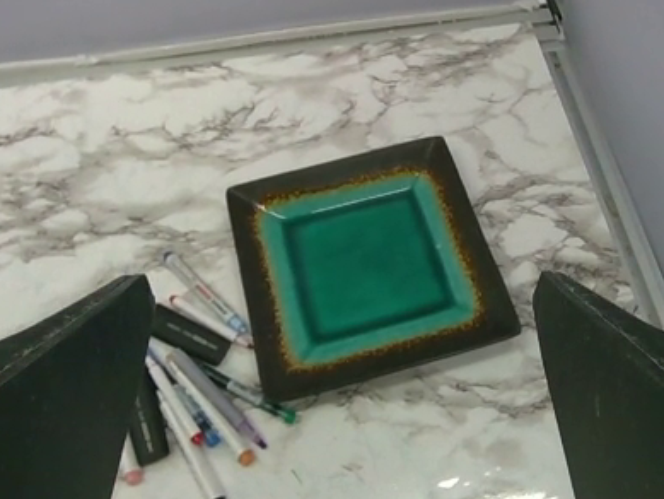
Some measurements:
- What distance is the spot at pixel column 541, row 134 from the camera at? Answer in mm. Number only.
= 640
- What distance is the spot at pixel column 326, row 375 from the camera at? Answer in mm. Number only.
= 525
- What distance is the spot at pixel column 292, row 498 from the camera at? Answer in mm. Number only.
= 499
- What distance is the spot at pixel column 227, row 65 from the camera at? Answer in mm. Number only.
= 730
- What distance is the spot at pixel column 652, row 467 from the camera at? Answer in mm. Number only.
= 88
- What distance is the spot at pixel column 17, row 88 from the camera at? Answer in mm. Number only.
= 743
